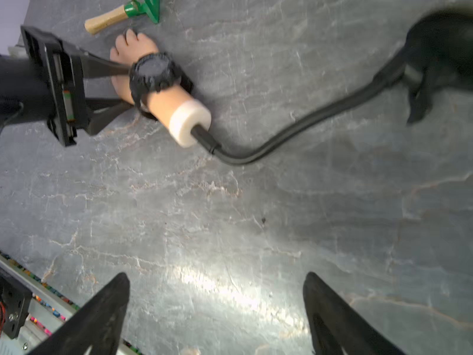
[INFO] required lateral move for the white cap: Left.
[INFO] the black gooseneck stalk alignment move from the gripper's centerline: 3.3 inches right, 1.4 inches up.
[INFO] claw tip to the watch distance: 8.4 inches.
